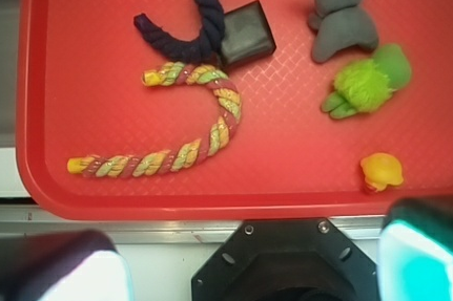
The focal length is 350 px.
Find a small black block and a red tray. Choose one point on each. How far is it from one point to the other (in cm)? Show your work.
Small black block: pixel (247, 31), depth ~ 27.0 cm
Red tray: pixel (254, 206), depth ~ 27.3 cm
Difference in the image plane ~ 13.7 cm
Depth difference = 27.3 - 27.0 = 0.3 cm
Straight-line distance = sqrt(difference in the image plane**2 + depth difference**2) = sqrt(13.7**2 + 0.3**2) = 13.7 cm
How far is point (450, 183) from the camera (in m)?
0.287
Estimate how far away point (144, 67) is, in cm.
29.2
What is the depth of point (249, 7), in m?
0.273
